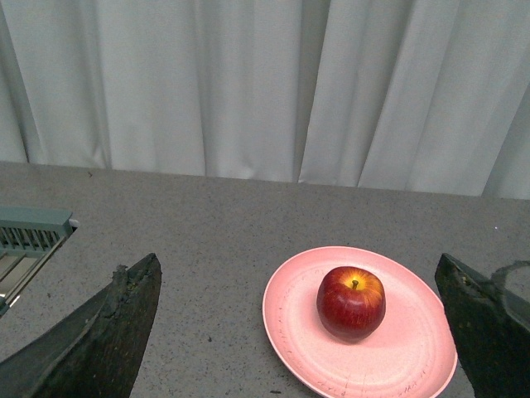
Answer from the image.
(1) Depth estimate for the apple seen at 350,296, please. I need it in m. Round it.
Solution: 0.36
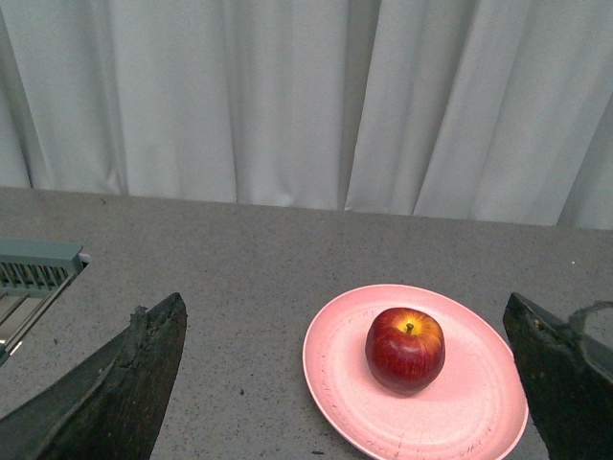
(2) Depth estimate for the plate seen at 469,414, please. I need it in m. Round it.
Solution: 0.37
